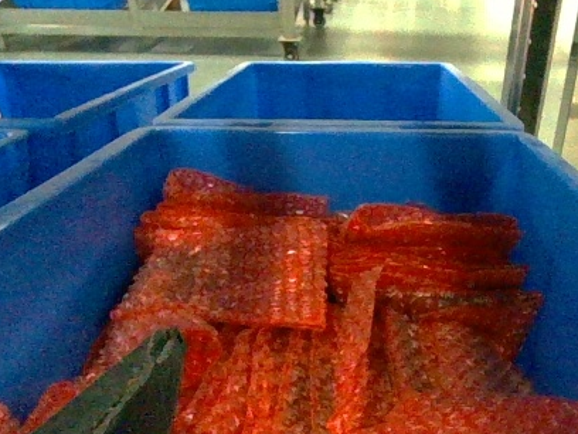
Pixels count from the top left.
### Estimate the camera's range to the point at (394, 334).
36.7 cm

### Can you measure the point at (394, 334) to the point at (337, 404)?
9.2 cm

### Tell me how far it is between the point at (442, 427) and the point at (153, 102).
67.8 cm

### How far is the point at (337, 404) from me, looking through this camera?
28.9 cm

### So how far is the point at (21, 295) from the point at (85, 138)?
33.1 cm

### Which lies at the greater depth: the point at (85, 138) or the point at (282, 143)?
the point at (85, 138)

